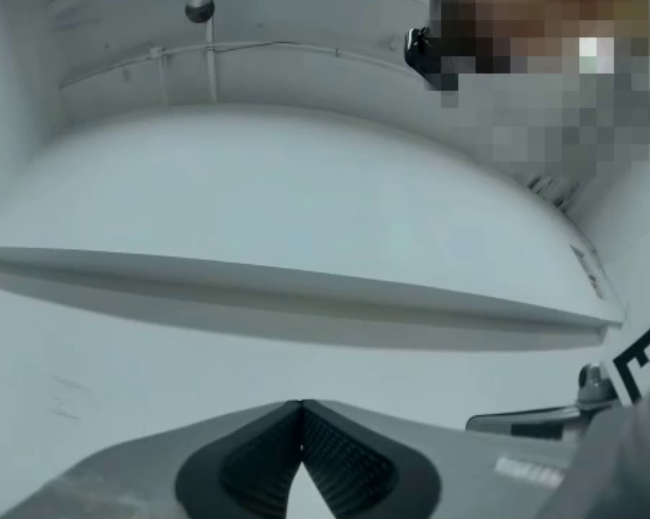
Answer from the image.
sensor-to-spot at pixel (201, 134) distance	1.018 meters.
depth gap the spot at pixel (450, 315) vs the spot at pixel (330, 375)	0.237 meters.
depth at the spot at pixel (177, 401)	0.426 meters.
